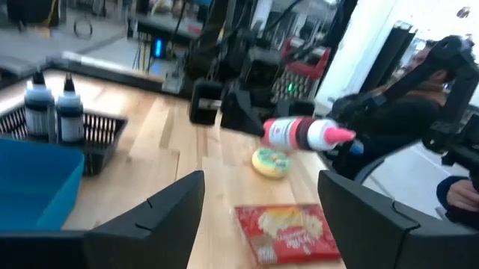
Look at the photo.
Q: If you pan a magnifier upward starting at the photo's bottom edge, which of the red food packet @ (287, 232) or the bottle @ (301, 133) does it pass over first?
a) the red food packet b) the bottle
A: a)
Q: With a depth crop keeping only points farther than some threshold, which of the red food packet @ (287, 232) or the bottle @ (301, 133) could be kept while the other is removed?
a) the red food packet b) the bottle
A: a)
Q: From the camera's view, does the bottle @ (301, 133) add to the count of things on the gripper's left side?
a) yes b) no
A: b)
